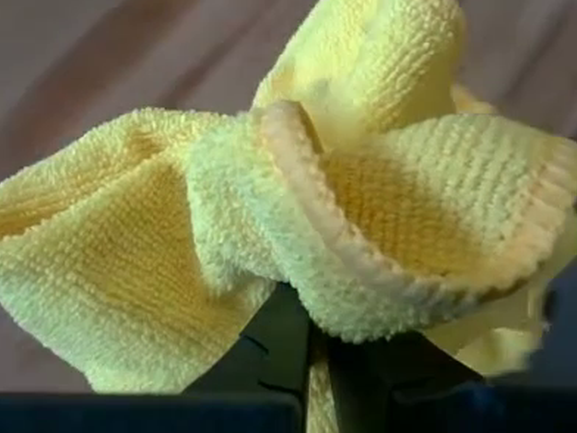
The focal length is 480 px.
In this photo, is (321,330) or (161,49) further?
(161,49)

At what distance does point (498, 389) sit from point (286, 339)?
0.04 m

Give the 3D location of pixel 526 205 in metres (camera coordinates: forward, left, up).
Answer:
(0.079, -0.039, 0.002)

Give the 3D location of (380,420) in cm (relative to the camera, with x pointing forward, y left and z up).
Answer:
(6.2, -1.2, -2.6)

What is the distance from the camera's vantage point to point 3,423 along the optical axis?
3.4cm

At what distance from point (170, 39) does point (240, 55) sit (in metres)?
0.06

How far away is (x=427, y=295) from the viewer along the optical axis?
0.235 feet

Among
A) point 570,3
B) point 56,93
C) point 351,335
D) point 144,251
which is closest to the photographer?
point 351,335

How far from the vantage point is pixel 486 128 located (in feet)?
0.28

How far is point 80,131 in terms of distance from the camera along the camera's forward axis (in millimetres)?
343

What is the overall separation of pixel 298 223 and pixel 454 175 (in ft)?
0.09

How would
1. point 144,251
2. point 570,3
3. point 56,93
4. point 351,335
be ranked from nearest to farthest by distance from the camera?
point 351,335, point 144,251, point 56,93, point 570,3

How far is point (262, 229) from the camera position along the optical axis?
8.4cm

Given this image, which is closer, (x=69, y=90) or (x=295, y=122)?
(x=295, y=122)

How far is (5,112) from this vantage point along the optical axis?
0.33m

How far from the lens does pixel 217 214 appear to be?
0.305 ft

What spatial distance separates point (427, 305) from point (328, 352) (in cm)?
2.3

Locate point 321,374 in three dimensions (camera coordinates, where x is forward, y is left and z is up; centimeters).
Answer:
(9.0, -0.6, -3.0)

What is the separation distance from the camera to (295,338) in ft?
0.24

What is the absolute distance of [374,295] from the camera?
7.3 cm

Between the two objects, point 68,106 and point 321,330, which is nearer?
point 321,330

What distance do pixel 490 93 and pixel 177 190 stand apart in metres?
0.44

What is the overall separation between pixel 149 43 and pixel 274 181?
1.081 ft
